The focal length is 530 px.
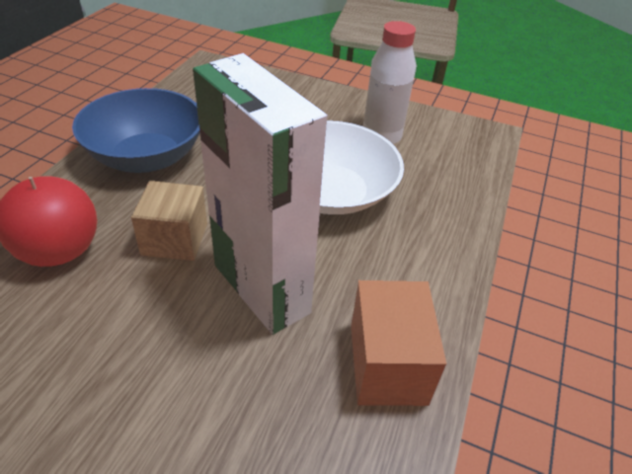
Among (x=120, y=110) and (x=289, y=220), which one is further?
(x=120, y=110)

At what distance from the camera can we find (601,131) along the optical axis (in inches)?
24.30

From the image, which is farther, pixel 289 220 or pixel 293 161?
pixel 289 220

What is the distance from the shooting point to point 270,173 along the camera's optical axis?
0.288 metres

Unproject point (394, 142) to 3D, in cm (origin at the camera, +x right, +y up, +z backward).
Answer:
(8.4, 10.1, -57.4)

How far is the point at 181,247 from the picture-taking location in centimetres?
42.6

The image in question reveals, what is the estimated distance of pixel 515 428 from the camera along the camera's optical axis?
0.350 metres

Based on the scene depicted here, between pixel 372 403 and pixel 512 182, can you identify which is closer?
pixel 372 403

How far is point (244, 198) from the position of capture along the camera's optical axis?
0.330 metres

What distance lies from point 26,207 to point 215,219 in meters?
0.135

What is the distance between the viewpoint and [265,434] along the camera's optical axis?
13.27 inches

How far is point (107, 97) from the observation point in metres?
0.535

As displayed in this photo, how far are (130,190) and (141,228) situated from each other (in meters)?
0.096

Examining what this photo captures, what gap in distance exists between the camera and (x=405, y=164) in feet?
1.802

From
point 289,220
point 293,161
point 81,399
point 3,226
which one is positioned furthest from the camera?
point 3,226

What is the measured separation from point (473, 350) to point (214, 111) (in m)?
0.247

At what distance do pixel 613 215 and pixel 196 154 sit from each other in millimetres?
412

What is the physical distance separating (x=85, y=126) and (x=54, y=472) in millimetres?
323

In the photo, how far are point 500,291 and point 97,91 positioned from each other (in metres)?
0.491

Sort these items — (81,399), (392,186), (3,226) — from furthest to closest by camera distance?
(392,186) → (3,226) → (81,399)

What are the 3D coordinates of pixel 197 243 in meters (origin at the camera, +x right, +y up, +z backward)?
(-0.098, -0.005, -0.439)

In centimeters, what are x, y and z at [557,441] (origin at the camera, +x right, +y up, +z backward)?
(15.6, -13.2, -34.5)

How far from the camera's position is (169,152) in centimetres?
47.9
